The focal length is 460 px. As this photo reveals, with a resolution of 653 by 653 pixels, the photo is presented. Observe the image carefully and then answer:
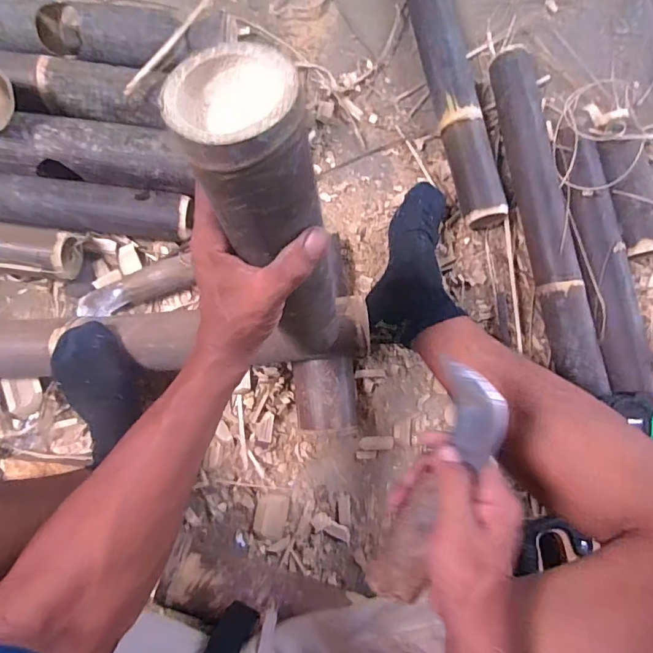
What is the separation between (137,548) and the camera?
1.014ft

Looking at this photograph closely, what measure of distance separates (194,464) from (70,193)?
44.3 centimetres

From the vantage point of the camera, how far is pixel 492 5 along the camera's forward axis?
29.91 inches

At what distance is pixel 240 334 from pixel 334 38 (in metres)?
0.620

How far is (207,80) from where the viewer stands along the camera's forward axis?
232 millimetres

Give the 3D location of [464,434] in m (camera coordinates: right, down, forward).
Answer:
(0.104, 0.081, 0.345)

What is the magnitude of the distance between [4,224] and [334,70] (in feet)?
1.729

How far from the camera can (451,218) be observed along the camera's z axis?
694 millimetres

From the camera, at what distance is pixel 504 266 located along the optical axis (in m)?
0.683

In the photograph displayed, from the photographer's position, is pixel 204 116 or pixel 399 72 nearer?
pixel 204 116

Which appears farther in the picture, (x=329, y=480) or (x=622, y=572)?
(x=329, y=480)

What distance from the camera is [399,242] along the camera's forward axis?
0.603 m

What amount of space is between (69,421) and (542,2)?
979mm

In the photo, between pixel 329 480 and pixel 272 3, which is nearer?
pixel 329 480

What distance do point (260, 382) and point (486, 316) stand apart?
1.123 feet

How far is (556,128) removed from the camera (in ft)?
2.225

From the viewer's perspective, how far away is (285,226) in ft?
0.925

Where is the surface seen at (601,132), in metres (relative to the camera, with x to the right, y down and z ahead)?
(0.394, -0.278, 0.657)

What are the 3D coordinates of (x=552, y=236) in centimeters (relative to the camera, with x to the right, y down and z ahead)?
(32.0, -12.7, 65.0)

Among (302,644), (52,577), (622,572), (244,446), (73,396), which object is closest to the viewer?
(52,577)

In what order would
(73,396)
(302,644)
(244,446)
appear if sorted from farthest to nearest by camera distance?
(244,446), (73,396), (302,644)

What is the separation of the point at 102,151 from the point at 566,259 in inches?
25.33

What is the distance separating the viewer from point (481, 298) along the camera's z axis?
68.1 centimetres
